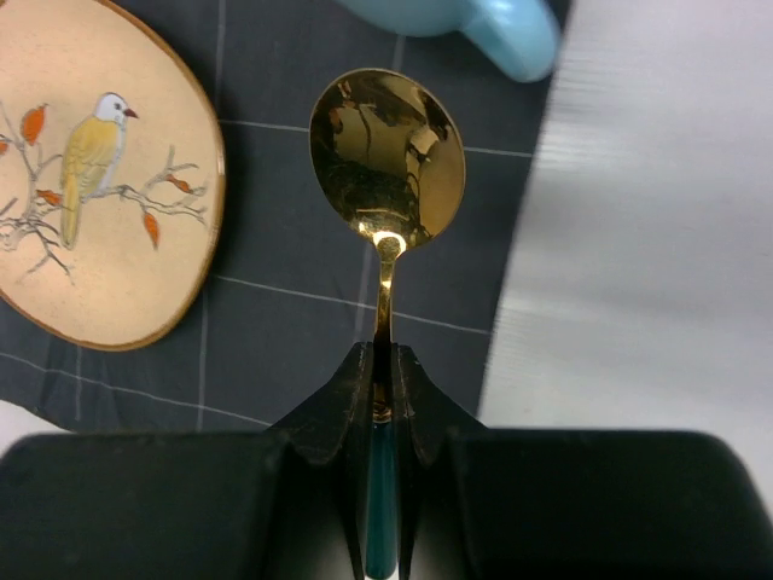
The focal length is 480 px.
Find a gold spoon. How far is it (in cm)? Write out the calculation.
Pixel: (388, 154)
Edges: (349, 224), (462, 190)
Apparent size = sqrt((462 - 349)^2 + (224 - 190)^2) = 118 px
Real size: about 3.1 cm
Depth = focal length * real size / apparent size = 480 * 3.1 / 118 = 12.6 cm
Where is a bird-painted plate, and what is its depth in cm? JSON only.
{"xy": [114, 181], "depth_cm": 27.7}
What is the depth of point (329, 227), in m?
0.252
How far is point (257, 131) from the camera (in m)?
0.252
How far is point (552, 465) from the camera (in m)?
0.032
